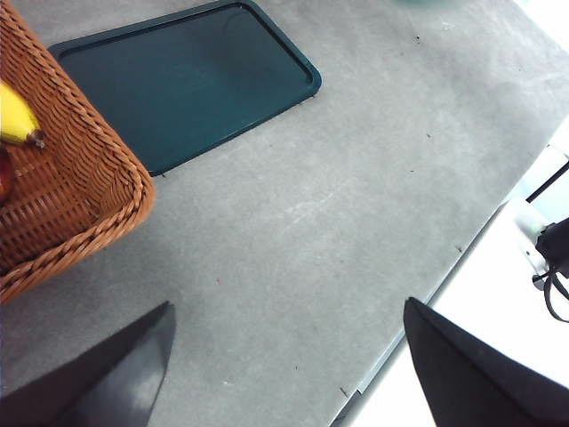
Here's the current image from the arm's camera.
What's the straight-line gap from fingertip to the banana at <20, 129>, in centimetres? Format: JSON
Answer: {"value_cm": 27.9}
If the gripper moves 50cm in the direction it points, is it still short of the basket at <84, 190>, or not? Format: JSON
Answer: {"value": false}
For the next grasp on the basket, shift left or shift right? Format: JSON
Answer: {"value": "left"}
